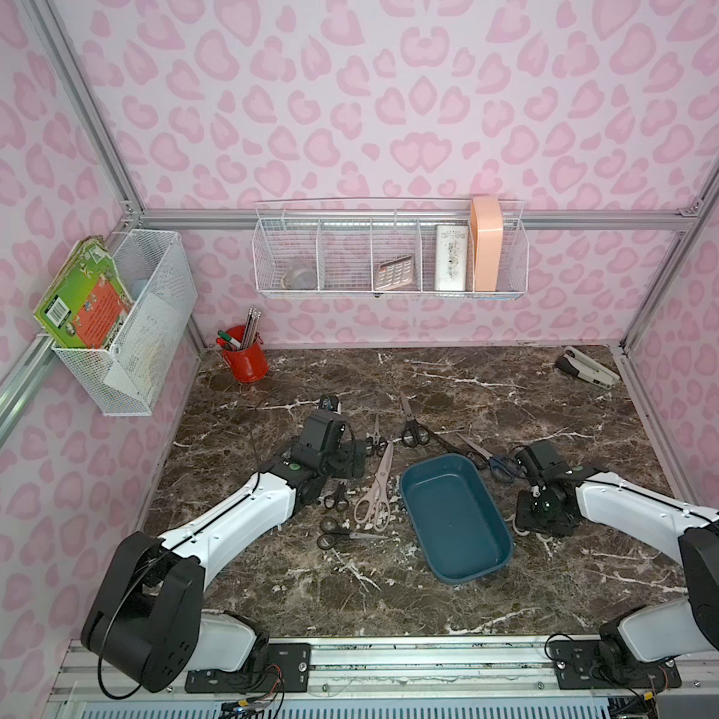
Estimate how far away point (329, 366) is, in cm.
119.6
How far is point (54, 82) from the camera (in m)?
0.746
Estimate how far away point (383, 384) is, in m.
1.151
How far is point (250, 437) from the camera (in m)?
1.056
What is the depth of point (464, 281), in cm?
95.9
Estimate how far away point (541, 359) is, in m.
1.209
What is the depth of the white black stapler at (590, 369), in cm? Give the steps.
Real span ~ 14.2 cm
Edges: (564, 354), (615, 384)
Span in pixels = sqrt((615 - 564)**2 + (384 - 354)**2) = 59 px
Focal length ~ 450 px
Distance from the camera = focal length * real span / span in pixels = 450 * 14.2 / 59 = 108.3 cm
